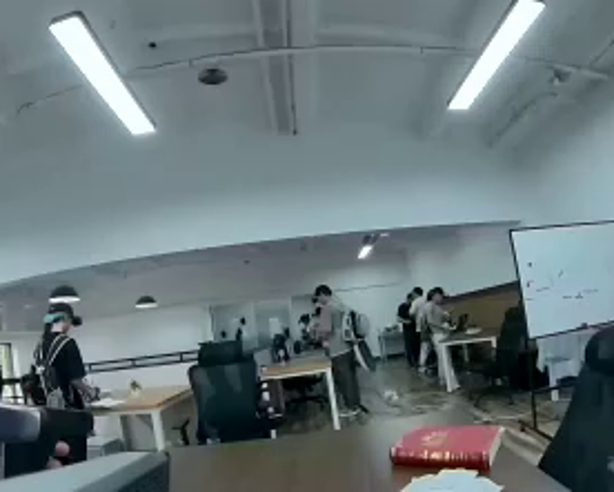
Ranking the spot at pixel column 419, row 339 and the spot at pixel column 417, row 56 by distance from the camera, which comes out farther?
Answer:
the spot at pixel column 419, row 339
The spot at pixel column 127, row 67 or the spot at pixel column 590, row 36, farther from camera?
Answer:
the spot at pixel column 127, row 67
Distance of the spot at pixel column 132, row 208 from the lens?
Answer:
approx. 3.84 meters
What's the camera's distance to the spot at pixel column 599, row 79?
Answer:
approx. 2.41 meters
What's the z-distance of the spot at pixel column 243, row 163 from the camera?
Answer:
approx. 3.95 meters
